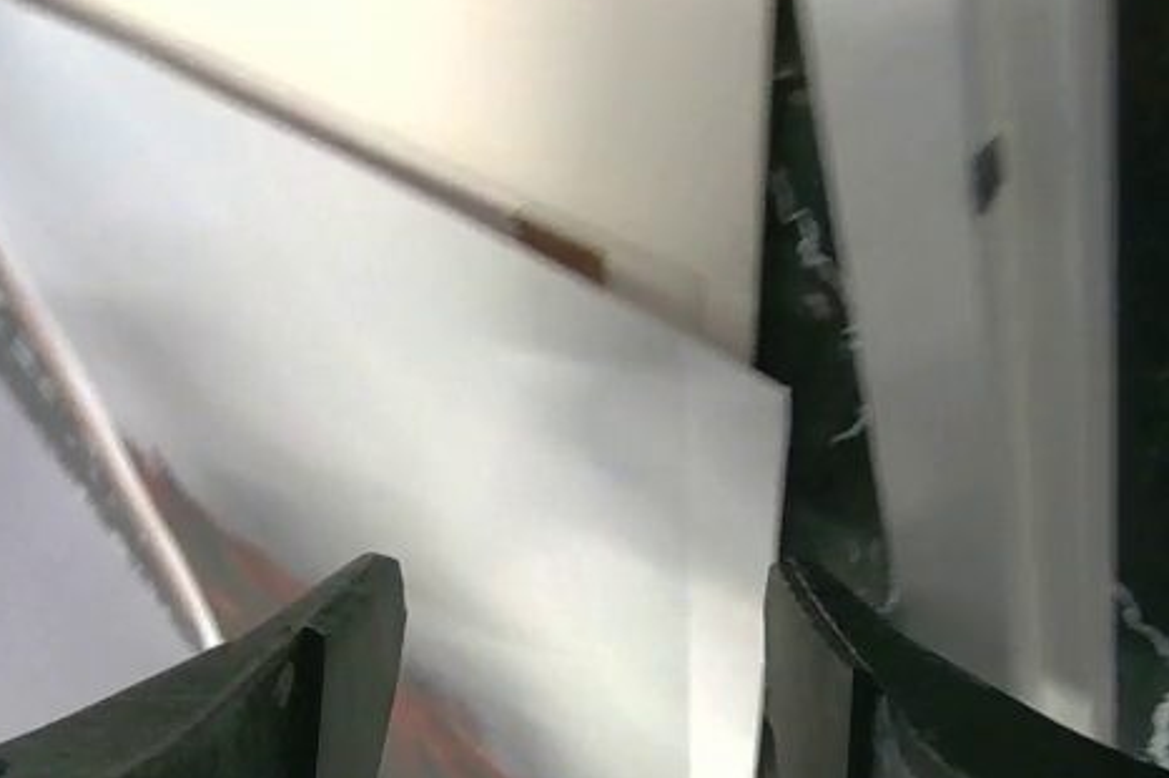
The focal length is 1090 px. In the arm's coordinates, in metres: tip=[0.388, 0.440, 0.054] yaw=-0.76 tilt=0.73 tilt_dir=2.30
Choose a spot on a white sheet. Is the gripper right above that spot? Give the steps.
White sheet: at (400, 397)
Spot straight below the gripper: (710, 461)
Offset right in the image ≈ -0.077 m
Offset up in the image ≈ -0.035 m (measured parallel to the ground, though from here the point appears above the landing spot)
Image right, in the arm's axes = (cos(yaw), sin(yaw)) = (cos(-0.76), sin(-0.76)) = (0.725, -0.689)
Image up, in the arm's axes = (-sin(yaw), cos(yaw)) = (0.689, 0.725)
Move = offset right × image right + offset up × image up = -0.077 × (0.725, -0.689) + (-0.035) × (0.689, 0.725) = (-0.080, 0.028) m
Target = tip + move = (0.388, 0.440) + (-0.080, 0.028) = (0.308, 0.468) m
Distance to move = √((-0.080)² + 0.028²) = 0.085 m
Lined up (within 0.02 m)? 0.085 ≥ 0.02, so no
